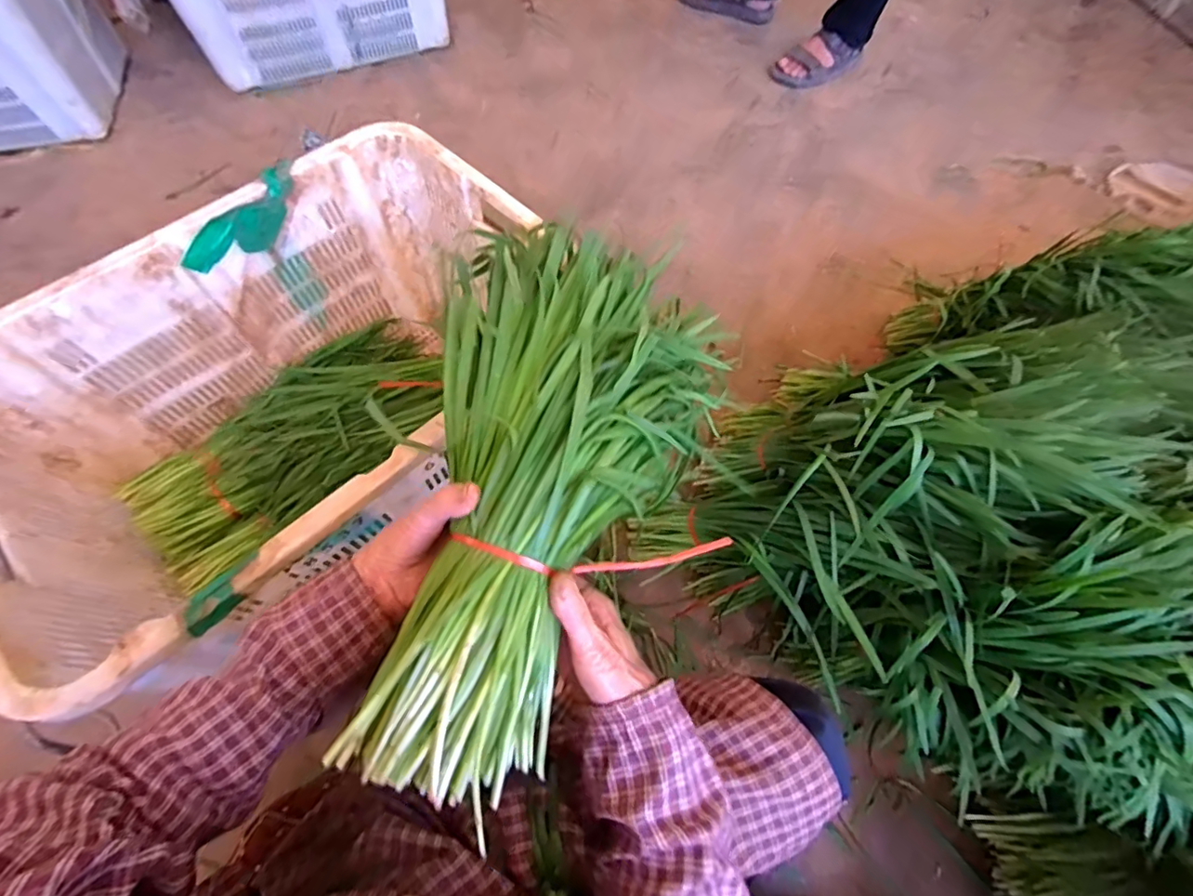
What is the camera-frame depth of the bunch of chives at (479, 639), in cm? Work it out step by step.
Edge pixels: (633, 254), (478, 851)
Actual span across the view ≈ 42.5 cm
Apparent span = √((633 - 478)² + (851 - 254)²) = 617 px
Focal length ≈ 530 px
Depth = focal length × actual span / apparent span = 530 × 42.5 / 617 = 36.5 cm
